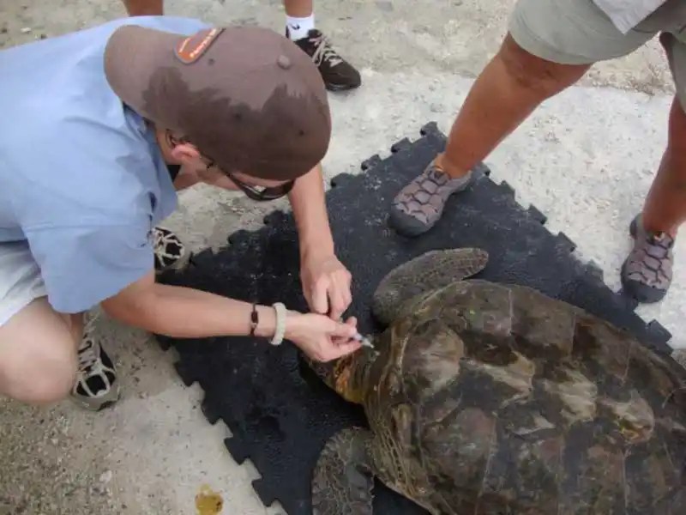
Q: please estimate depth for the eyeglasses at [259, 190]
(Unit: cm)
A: 170.6cm
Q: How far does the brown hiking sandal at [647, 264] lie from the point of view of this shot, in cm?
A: 238.3cm
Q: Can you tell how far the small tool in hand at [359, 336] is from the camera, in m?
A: 1.999m
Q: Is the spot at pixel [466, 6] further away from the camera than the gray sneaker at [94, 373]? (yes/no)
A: Yes
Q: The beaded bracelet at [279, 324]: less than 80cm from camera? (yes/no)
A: No
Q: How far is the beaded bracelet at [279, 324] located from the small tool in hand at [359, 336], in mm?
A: 179mm
